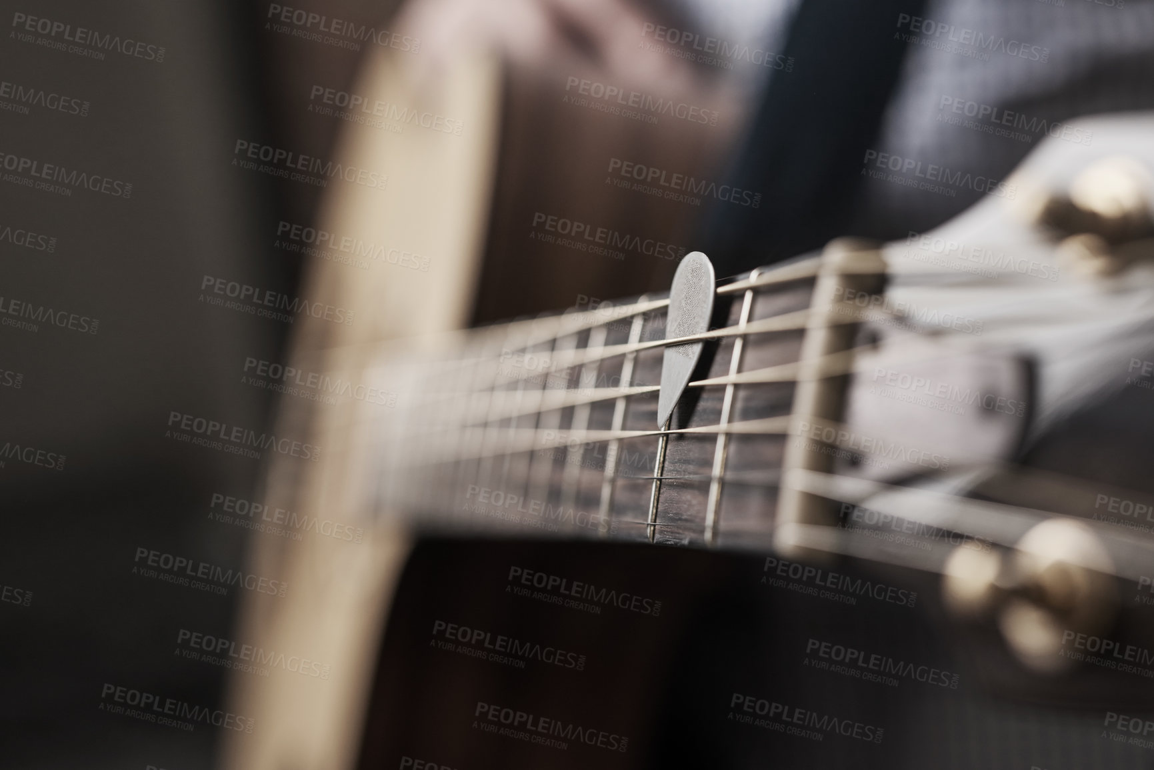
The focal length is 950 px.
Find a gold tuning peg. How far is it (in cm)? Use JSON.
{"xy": [1037, 590], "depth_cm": 13.4}
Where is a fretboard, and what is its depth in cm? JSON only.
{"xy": [601, 421], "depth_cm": 18.4}
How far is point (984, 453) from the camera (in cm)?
14.3
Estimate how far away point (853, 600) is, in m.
0.20
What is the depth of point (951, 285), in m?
0.14
